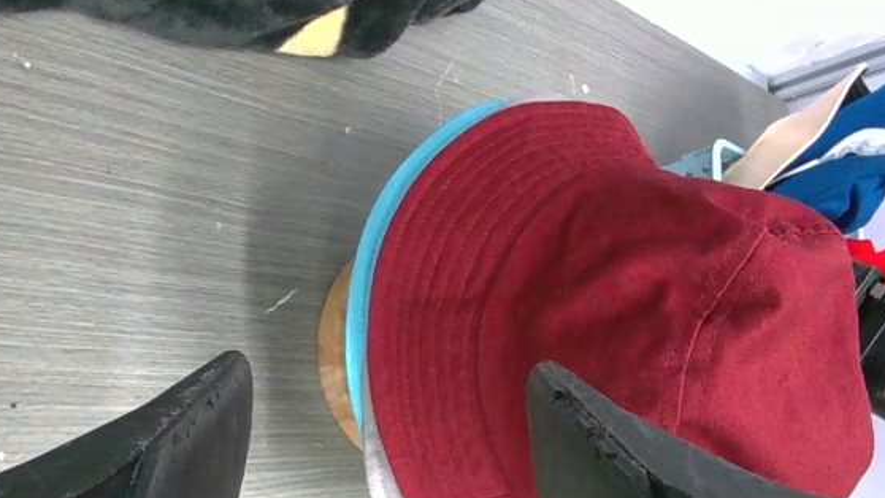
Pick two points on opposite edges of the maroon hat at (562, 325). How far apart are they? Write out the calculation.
Actual size ≈ 19.0 cm
Edge pixels: (368, 366), (851, 266)
Apparent size = sqrt((851 - 368)^2 + (366 - 266)^2) = 493 px
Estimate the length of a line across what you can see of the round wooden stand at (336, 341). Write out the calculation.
Actual size ≈ 8.8 cm
Edge pixels: (334, 282), (341, 429)
Apparent size = sqrt((341 - 334)^2 + (429 - 282)^2) = 147 px
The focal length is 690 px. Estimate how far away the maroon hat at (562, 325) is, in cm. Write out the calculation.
Depth = focal length * actual size / apparent size = 690 * 19.0 / 493 = 26.6 cm
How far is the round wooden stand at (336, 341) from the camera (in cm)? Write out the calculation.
Depth = focal length * actual size / apparent size = 690 * 8.8 / 147 = 41.3 cm
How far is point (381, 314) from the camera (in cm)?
29.5
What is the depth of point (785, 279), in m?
0.231
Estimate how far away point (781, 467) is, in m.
0.235
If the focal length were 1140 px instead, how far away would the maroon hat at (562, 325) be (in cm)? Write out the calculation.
Depth = focal length * actual size / apparent size = 1140 * 19.0 / 493 = 43.9 cm
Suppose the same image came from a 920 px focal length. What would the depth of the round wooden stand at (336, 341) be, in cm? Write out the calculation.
Depth = focal length * actual size / apparent size = 920 * 8.8 / 147 = 55.1 cm
